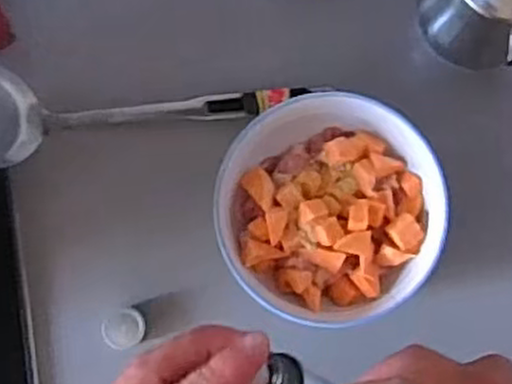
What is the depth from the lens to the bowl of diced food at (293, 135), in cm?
61.6
